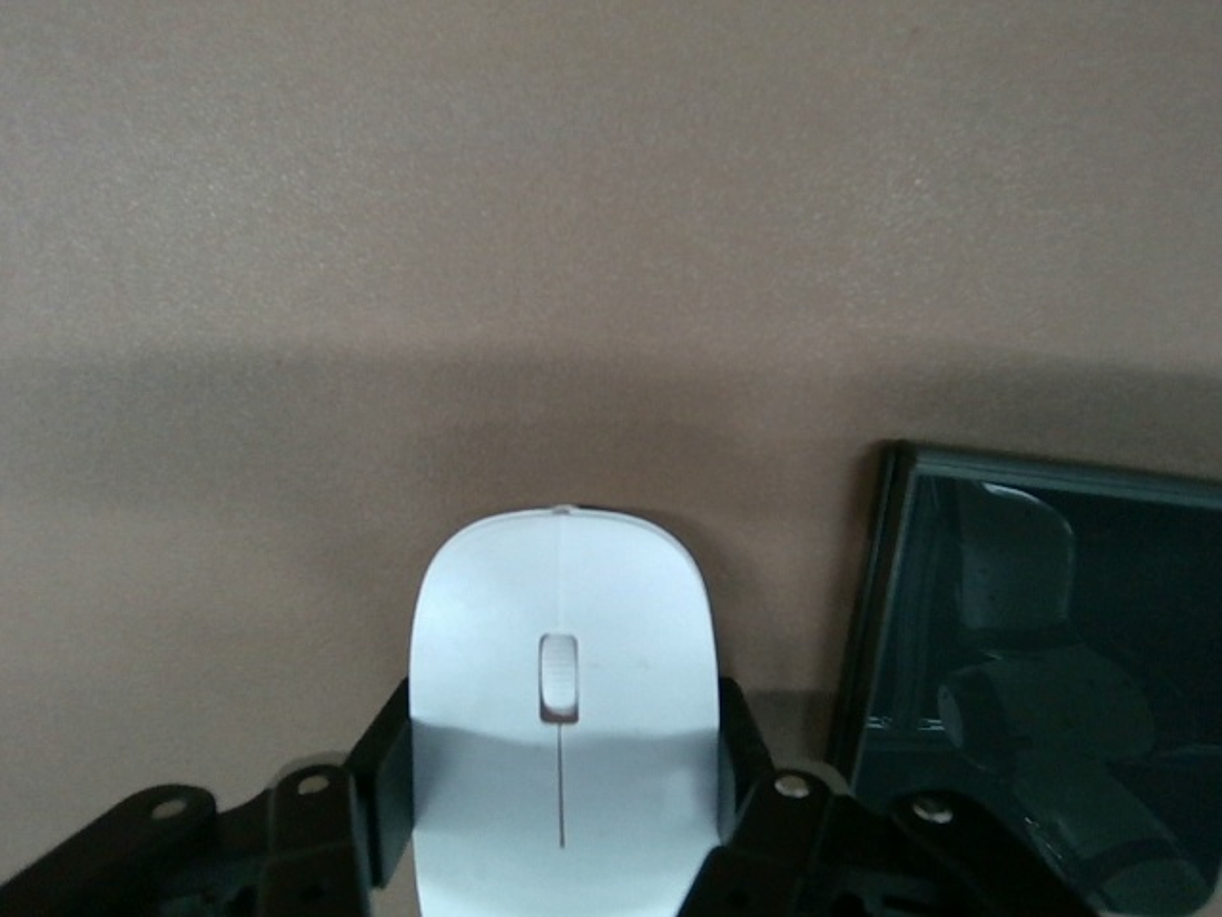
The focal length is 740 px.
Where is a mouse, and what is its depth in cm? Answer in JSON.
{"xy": [562, 667], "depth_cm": 13.3}
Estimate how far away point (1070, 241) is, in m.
0.131
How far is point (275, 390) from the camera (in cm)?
14.2
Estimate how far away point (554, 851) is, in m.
0.134
